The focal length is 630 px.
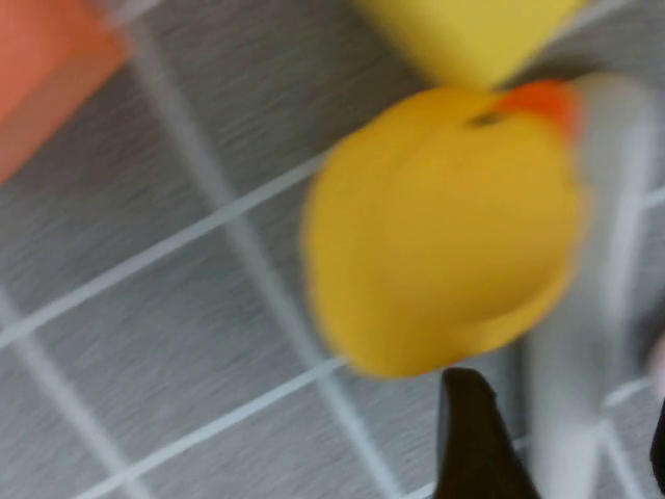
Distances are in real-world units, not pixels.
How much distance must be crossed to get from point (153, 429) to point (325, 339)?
0.161 feet

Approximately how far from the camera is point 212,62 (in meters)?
0.135

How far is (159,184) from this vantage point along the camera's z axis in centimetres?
14.1

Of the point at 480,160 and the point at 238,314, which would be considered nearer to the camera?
the point at 480,160

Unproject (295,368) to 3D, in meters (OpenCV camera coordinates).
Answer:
(-0.008, 0.027, 0.154)

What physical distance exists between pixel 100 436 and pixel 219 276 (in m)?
0.052

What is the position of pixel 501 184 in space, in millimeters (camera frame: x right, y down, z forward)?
(26, -11, 96)

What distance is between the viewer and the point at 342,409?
157 millimetres

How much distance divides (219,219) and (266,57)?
0.037m

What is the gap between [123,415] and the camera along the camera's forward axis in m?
0.156

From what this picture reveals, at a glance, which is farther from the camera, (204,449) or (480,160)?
(204,449)

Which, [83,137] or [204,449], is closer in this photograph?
[83,137]

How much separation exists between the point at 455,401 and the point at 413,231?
27 millimetres

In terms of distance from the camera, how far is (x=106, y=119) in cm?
13.6

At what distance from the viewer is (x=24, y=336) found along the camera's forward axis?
0.150m

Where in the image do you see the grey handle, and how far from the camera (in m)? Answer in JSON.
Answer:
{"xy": [582, 353], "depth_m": 0.148}

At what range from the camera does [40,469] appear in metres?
0.160

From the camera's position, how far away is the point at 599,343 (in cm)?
14.7
